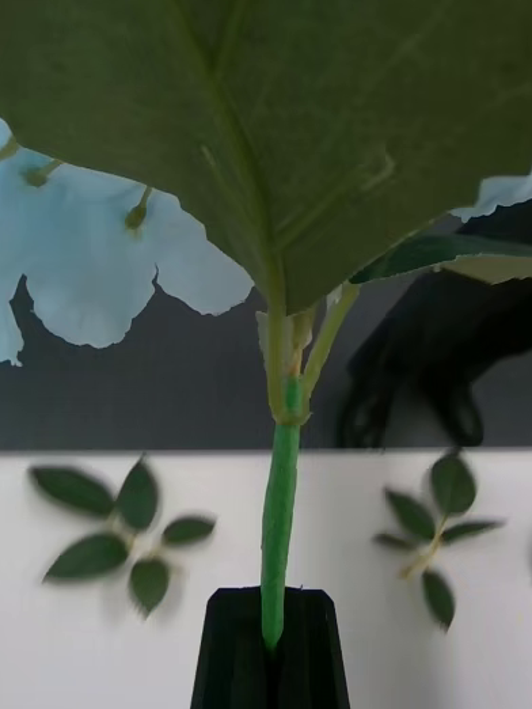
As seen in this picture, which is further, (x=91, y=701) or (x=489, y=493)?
(x=489, y=493)

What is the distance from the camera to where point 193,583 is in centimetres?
40.9

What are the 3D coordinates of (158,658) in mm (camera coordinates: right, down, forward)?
(-76, 214, 380)

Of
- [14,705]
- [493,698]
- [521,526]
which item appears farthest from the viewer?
[521,526]

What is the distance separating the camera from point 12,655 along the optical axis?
1.186ft

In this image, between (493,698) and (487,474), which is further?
(487,474)

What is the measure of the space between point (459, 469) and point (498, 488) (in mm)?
47

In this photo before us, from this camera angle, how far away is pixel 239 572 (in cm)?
42.0

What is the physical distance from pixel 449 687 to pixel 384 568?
97 millimetres

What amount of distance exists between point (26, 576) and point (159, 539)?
95 mm

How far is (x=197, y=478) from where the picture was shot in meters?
0.448

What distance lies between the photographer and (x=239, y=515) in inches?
17.38

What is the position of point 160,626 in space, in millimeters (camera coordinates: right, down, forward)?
(-76, 197, 390)

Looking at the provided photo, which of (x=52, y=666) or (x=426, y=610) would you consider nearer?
(x=52, y=666)

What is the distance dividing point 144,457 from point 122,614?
0.119 m

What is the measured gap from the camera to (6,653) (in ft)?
1.185

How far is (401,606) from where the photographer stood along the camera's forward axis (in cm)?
43.6

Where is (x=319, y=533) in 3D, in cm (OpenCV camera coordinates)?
(4.5, 14.9, 44.9)

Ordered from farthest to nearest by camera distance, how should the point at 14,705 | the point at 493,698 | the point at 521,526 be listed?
the point at 521,526
the point at 493,698
the point at 14,705

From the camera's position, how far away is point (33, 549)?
39.4 centimetres

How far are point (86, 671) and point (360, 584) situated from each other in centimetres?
21.3

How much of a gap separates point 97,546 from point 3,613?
7.2 cm

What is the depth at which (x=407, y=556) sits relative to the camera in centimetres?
45.7
